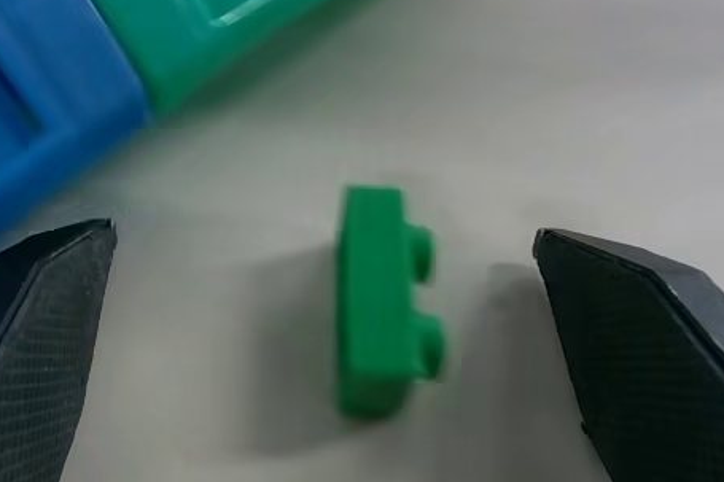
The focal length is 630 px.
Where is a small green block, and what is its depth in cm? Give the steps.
Location: (387, 303)
Edges: (391, 188), (391, 414)
Apparent size = 414 - 188 = 226 px
Real size ≈ 3.4 cm
Depth = focal length · real size / apparent size = 630 · 3.4 / 226 = 9.5 cm
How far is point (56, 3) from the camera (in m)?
0.084
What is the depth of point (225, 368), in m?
0.097
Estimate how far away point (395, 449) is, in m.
0.089
